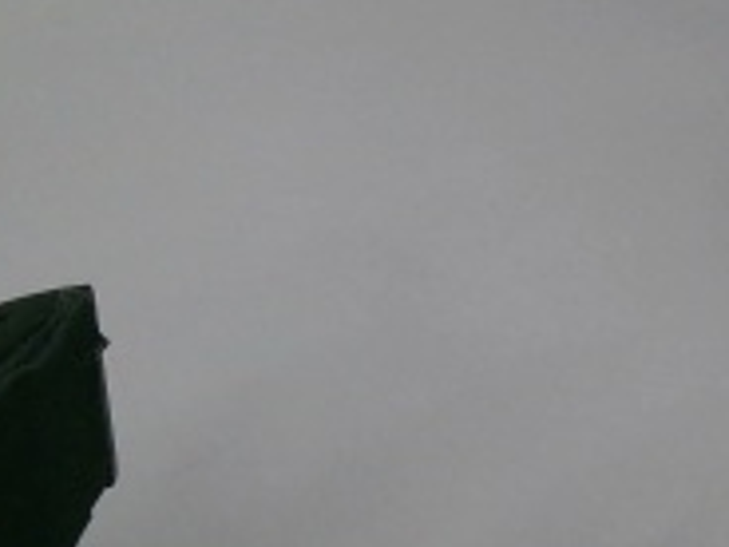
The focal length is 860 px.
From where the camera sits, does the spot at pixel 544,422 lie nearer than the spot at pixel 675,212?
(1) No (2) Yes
2
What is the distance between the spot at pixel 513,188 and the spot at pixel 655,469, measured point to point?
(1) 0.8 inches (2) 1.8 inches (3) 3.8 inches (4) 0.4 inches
3
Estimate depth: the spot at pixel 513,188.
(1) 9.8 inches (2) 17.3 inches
1
